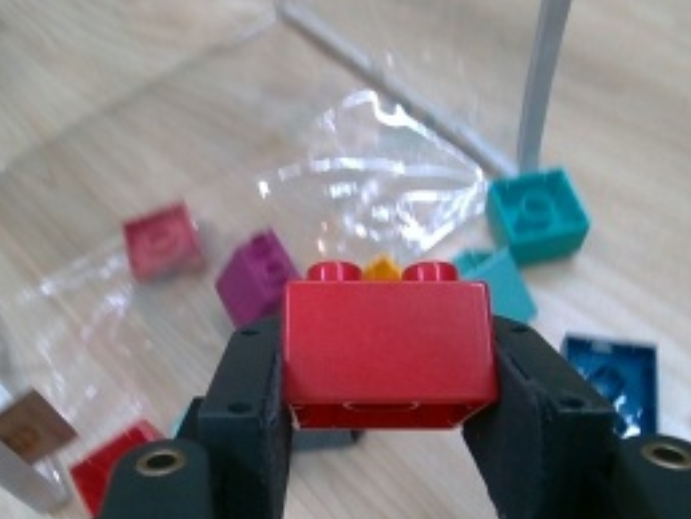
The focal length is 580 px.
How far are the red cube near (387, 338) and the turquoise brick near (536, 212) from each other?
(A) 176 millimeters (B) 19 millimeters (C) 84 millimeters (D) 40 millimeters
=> (A)
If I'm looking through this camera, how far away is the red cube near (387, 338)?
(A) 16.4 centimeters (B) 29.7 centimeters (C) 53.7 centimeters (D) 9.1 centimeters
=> (D)
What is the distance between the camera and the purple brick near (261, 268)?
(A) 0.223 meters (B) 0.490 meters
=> (A)
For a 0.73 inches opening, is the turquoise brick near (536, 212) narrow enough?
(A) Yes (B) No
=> (B)
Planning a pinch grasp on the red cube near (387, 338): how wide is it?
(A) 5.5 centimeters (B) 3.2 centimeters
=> (B)
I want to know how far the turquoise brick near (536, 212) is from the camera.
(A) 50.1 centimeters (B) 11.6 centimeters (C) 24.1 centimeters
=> (C)
